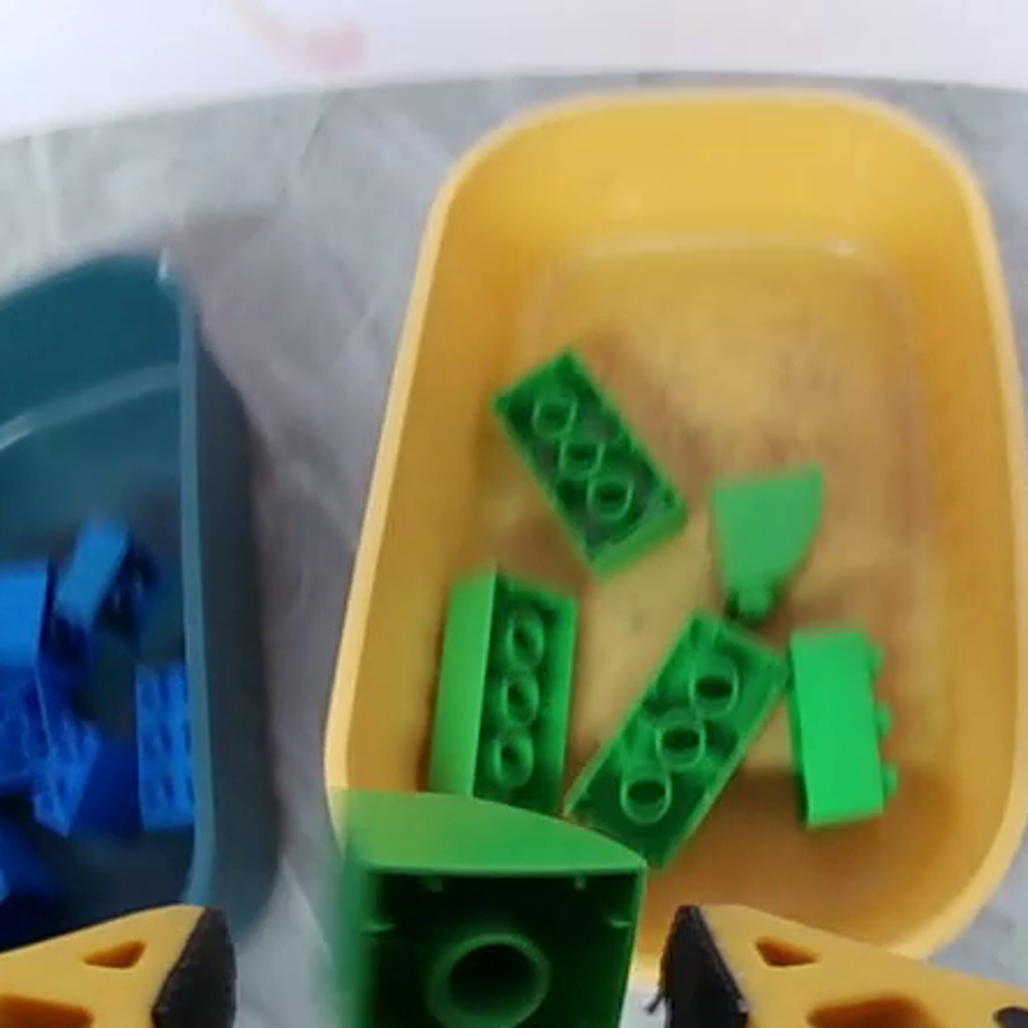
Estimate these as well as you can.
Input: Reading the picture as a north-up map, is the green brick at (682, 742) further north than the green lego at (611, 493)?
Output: no
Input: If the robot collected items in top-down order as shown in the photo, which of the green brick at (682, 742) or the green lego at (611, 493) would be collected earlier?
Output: the green lego
